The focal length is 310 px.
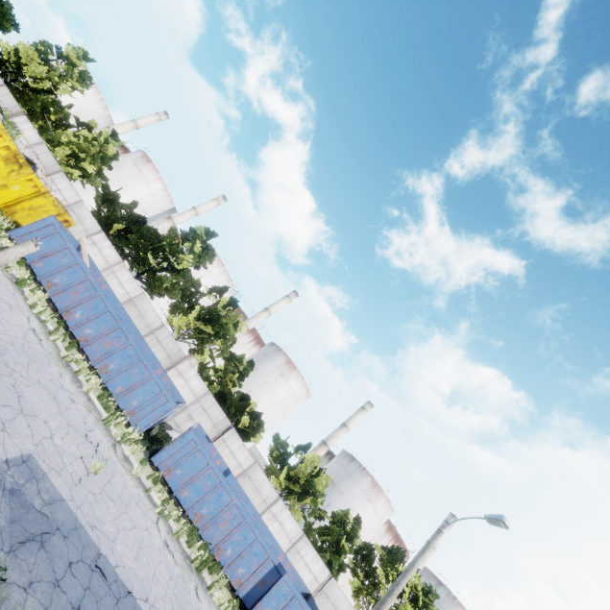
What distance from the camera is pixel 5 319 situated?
32.7 ft

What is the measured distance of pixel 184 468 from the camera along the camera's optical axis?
46.6ft

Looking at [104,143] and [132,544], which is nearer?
[132,544]

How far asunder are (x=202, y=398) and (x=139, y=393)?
7.43m

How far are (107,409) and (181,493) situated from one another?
507 centimetres

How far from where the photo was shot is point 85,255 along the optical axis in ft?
61.1

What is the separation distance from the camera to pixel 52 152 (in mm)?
25421

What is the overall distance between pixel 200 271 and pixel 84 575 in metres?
51.4

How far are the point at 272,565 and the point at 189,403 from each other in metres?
11.0

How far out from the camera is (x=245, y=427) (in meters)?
24.8

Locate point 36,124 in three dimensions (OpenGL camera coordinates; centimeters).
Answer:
(-2824, 1893, -3219)

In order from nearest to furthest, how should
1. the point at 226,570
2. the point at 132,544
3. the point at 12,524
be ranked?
the point at 12,524
the point at 132,544
the point at 226,570

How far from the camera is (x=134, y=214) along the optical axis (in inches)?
1184

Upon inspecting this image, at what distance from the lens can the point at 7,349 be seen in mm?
8973

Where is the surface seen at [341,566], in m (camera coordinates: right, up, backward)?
(2.98, -21.54, -25.38)

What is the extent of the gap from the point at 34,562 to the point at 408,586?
2801 centimetres

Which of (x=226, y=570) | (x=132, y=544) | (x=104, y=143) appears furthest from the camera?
(x=104, y=143)

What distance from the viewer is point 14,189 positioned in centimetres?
1598

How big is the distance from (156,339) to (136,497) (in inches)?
499

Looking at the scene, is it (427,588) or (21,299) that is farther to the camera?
(427,588)

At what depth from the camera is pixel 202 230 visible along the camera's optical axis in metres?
27.7

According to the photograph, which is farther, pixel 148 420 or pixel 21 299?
pixel 148 420

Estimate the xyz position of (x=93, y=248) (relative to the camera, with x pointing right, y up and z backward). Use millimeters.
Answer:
(-15553, 4165, -22574)
